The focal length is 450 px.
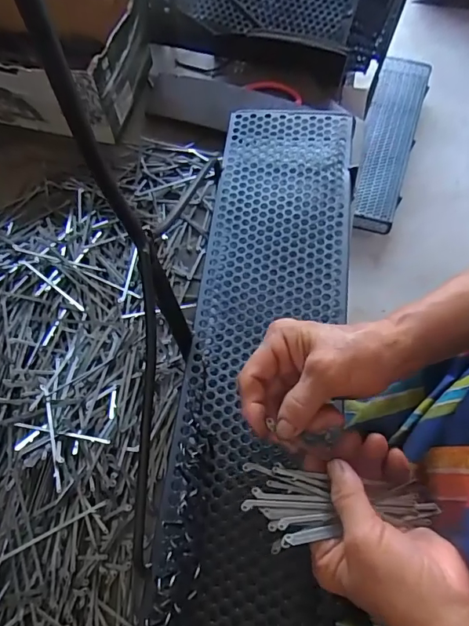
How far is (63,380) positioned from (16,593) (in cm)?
19.9

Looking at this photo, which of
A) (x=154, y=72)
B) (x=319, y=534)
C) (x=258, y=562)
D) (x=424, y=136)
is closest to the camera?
(x=319, y=534)

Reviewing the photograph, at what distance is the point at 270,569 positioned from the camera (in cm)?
32.7

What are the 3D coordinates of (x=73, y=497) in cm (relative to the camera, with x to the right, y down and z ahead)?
(-15.3, 17.6, 39.5)

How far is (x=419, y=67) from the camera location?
4.729 feet

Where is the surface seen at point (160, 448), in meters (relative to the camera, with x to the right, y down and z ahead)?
(-0.081, 0.145, 0.454)

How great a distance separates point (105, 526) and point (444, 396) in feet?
1.10

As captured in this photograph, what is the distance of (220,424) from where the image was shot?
15.28 inches

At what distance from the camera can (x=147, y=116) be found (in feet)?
2.15

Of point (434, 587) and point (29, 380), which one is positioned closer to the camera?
point (434, 587)

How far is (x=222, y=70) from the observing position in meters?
0.72

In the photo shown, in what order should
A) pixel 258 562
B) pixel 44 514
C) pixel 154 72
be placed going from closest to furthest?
1. pixel 258 562
2. pixel 44 514
3. pixel 154 72

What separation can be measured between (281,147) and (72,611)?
52.3cm

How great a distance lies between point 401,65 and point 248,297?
4.152 ft

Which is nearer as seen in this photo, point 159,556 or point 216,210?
point 159,556

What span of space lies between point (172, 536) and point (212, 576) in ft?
0.14

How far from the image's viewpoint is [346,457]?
0.32 metres

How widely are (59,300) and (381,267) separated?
0.87m

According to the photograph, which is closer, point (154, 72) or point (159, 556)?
point (159, 556)

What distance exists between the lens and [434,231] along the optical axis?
122.4cm

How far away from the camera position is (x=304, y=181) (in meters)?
0.51

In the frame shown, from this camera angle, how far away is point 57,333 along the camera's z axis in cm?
48.3

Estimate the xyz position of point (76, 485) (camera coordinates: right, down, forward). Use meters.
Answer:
(-0.149, 0.164, 0.393)
